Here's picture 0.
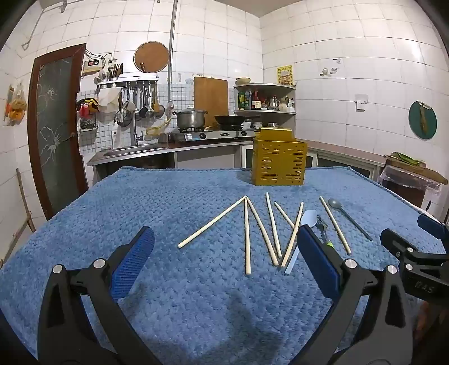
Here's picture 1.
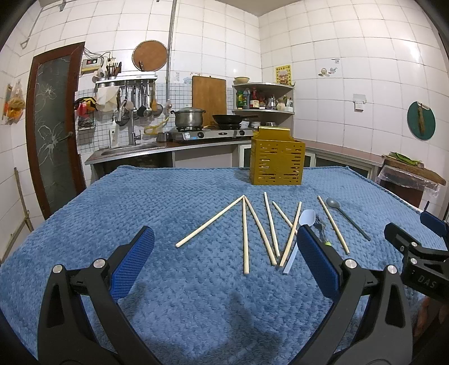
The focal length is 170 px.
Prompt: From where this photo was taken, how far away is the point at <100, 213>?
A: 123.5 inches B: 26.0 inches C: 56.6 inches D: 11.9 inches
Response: D

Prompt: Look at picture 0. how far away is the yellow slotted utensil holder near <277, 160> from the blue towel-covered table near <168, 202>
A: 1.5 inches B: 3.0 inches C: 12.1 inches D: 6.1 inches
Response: C

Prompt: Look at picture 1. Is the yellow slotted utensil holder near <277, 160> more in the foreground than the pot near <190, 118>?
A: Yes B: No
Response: A

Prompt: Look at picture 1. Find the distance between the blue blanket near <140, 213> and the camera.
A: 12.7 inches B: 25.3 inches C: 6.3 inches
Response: A

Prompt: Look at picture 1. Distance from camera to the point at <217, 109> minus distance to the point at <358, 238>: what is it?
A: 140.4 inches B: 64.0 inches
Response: B

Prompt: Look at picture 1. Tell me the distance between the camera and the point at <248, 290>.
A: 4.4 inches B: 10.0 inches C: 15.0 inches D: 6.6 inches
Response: D

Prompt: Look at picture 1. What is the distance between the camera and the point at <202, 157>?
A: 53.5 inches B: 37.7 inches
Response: A

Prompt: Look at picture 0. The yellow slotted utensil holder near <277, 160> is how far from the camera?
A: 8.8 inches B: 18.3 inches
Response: B

